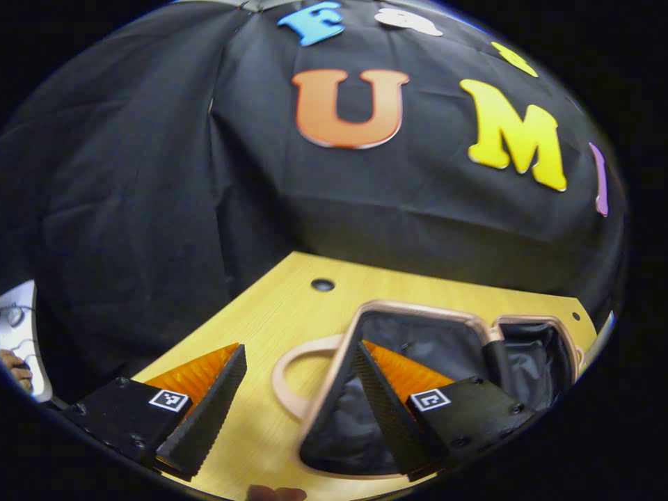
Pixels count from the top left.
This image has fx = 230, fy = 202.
Along the optical axis, point <269, 93> is offset behind point <433, 355> by 18.6 centimeters.
Along the optical axis, point <388, 234> is offset behind point <299, 301> by 13.3 centimeters.
Along the optical axis, point <171, 276> is offset behind point <362, 355> by 32.1 centimeters.
Between point <388, 234> and point <299, 301>, the distance is 27.8 centimeters.
